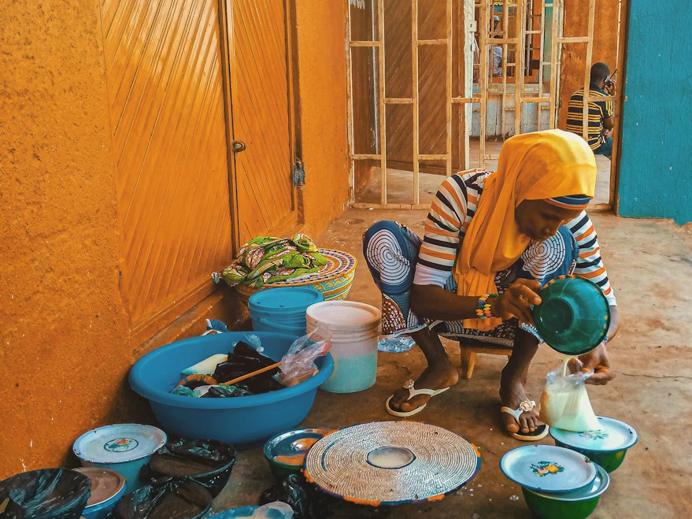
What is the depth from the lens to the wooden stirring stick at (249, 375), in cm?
233.0
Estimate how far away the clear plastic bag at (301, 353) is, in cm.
232.6
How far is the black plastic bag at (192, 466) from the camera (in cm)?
201.8
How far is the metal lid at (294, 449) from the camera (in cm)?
218.2
